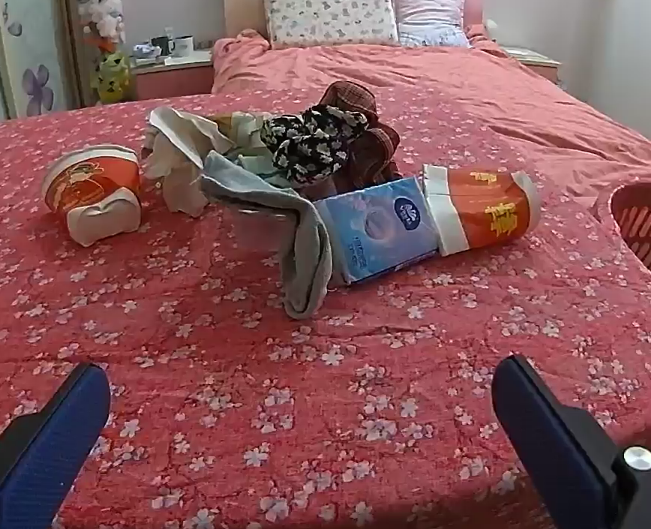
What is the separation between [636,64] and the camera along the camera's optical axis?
237.3 centimetres

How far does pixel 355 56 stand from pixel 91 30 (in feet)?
4.583

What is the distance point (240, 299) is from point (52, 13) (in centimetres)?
241.8

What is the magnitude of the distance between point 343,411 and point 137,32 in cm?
263.0

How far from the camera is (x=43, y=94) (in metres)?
1.830

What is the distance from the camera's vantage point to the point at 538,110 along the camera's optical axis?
1.427m

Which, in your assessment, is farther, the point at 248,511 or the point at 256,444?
the point at 256,444

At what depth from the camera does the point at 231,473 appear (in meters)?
0.159

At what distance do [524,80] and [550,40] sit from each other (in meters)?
1.310

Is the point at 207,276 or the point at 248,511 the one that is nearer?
the point at 248,511

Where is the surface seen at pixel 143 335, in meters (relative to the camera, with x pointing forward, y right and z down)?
(0.223, -0.093, 0.038)

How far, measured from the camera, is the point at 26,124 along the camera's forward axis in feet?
1.721

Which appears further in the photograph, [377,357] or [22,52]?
[22,52]

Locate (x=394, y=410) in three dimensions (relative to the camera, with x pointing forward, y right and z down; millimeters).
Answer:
(182, 28, 60)

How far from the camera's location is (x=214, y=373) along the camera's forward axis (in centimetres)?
20.3

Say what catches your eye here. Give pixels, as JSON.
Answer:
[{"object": "red paper cup", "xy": [95, 187]}, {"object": "blue tissue pack", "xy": [375, 227]}, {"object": "orange wrapped package", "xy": [484, 205]}, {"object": "grey sock", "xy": [304, 254]}]

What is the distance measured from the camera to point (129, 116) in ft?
1.706

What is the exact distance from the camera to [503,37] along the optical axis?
2572 mm
